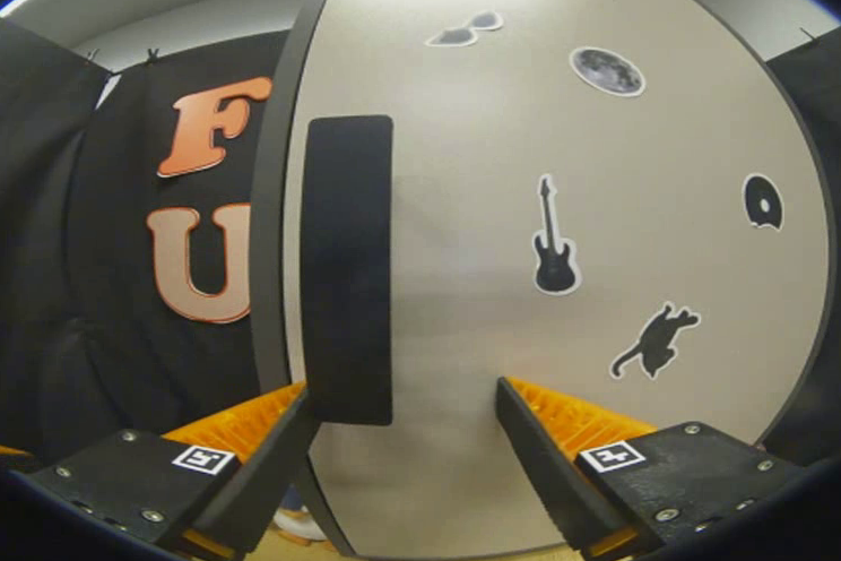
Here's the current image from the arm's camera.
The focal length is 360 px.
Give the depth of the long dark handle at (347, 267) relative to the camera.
Its depth is about 12 centimeters.

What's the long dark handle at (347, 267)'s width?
Around 3 centimeters across.

